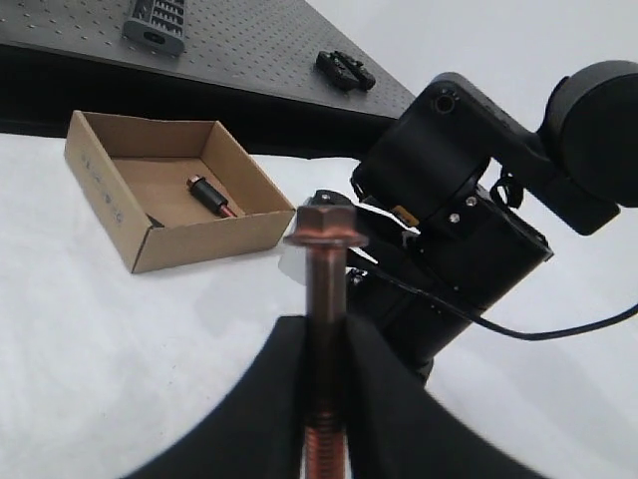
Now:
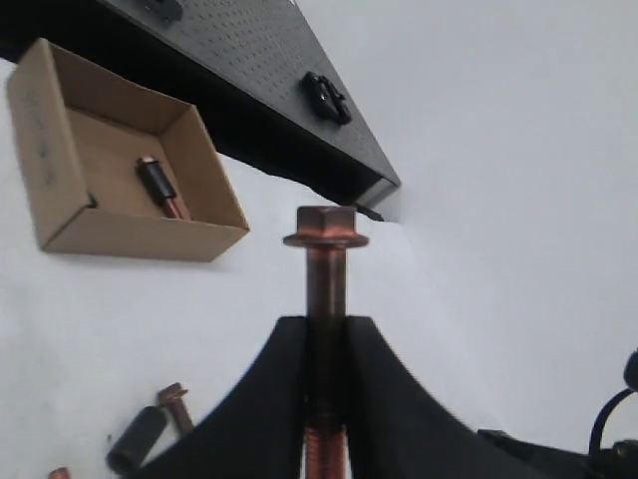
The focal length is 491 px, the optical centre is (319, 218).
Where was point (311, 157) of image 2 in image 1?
[345, 129]
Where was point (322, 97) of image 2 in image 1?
[339, 71]
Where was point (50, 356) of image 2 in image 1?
[161, 351]
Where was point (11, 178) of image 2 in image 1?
[91, 227]
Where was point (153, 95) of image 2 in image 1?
[181, 124]
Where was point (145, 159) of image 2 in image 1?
[192, 179]
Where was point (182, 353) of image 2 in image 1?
[268, 325]
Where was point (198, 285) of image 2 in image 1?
[268, 269]
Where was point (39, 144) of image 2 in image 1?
[102, 193]
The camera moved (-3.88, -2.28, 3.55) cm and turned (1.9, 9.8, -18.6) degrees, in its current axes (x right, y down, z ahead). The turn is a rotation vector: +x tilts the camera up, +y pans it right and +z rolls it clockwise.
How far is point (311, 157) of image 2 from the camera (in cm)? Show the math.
Match in image 1: (345, 129)
Lens distortion: small
Corrected for the turn = (345, 129) rotated by (-1.9, -9.8, 18.6) degrees = (287, 145)
Shift in x = 287 − 311 = -24 px
Pixels from centre = 287 − 319 = -32 px
Depth = (focal length × move right − pixels from centre × move ahead) ÷ shift = (491 × (-3.88) − (-32) × 3.55) ÷ (-24) = (-1905.08 − (-113.6)) ÷ (-24) = -1791.48 ÷ (-24) = 74.6 cm
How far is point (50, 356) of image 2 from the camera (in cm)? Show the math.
Match in image 1: (161, 351)
Lens distortion: small
Corrected for the turn = (161, 351) rotated by (-1.9, -9.8, 18.6) degrees = (20, 303)
Shift in y = 303 − 356 = -53 px
Pixels from centre = 303 − 218 = 85 px
Depth = (focal length × move down − pixels from centre × move ahead) ÷ shift = (491 × (-2.28) − 85 × 3.55) ÷ (-53) = (-1119.48 − 301.75) ÷ (-53) = -1421.23 ÷ (-53) = 26.8 cm
